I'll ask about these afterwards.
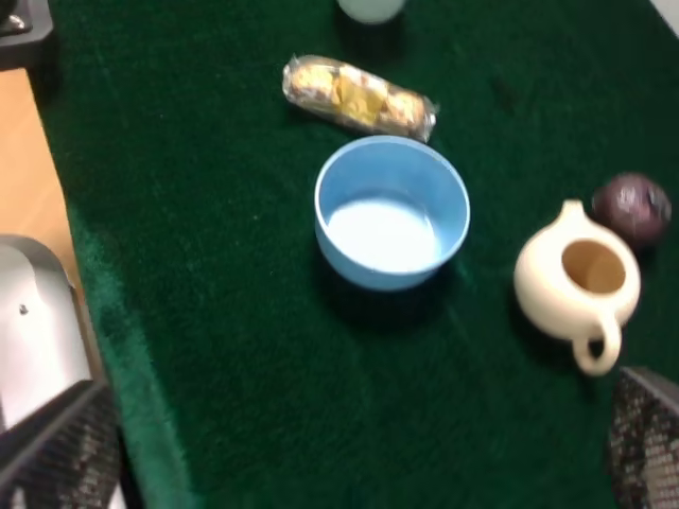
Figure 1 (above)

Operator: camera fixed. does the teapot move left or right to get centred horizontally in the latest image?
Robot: left
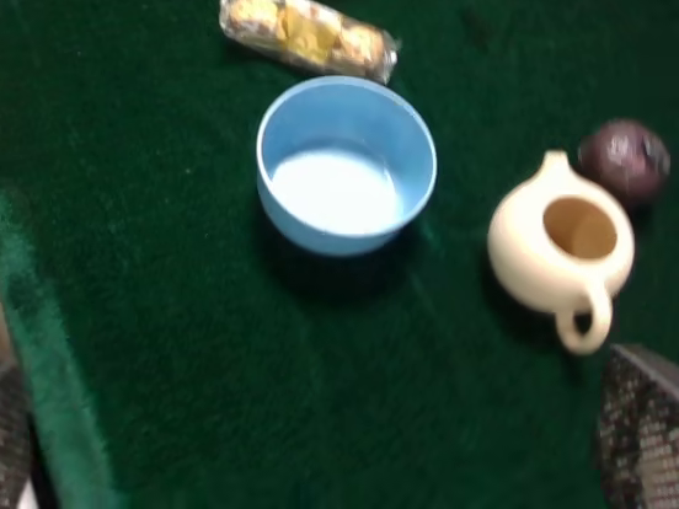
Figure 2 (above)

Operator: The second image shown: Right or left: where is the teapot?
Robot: right
